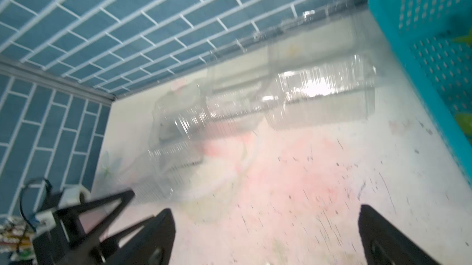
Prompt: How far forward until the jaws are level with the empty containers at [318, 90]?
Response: 27.2 centimetres.

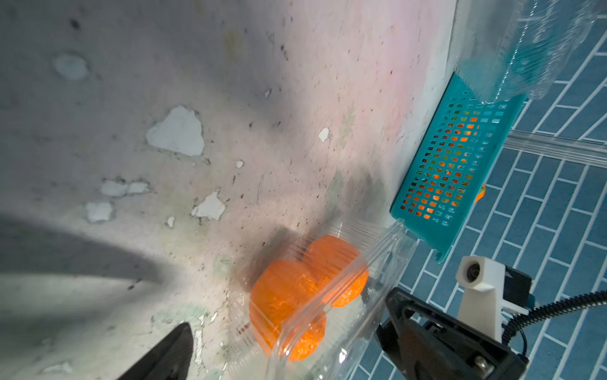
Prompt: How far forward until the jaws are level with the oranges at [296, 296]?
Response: 3.8 centimetres.

